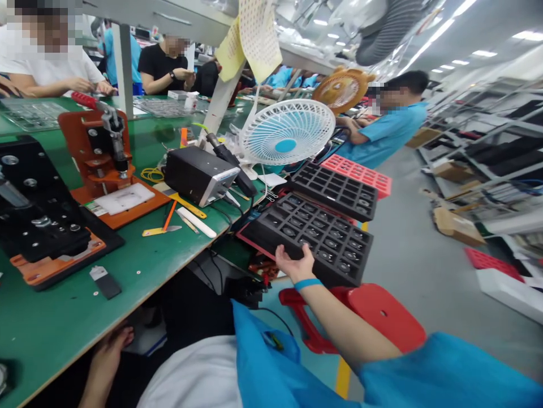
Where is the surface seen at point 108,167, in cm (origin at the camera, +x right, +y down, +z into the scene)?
(-29.1, -9.4, 24.4)

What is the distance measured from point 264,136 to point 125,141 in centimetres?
32.7

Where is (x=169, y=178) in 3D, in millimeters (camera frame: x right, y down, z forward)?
(-259, -93, 413)

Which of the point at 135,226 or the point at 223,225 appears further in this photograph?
the point at 223,225

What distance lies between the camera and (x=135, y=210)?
1.021 feet

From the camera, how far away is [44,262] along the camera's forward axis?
0.16 m

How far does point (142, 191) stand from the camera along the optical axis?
0.34m

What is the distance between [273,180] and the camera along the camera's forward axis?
70.4cm

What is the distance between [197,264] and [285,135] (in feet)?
3.33

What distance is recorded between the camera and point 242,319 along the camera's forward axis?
428 mm

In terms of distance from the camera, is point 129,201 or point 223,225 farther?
point 223,225

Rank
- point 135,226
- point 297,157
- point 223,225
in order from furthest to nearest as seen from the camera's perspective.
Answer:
point 297,157, point 223,225, point 135,226

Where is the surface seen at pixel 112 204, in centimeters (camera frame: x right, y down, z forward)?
(-32.6, 0.1, 28.5)

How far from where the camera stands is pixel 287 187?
951 millimetres

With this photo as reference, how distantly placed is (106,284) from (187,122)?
1.19 m

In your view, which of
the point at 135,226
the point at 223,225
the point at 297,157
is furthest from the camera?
the point at 297,157

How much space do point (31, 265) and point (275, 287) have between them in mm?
1266

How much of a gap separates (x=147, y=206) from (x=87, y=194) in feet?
0.44

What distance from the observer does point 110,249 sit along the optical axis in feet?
0.79

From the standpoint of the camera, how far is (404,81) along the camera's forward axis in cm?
155.5

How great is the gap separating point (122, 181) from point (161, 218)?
0.14 m

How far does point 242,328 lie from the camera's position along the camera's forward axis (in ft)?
1.27
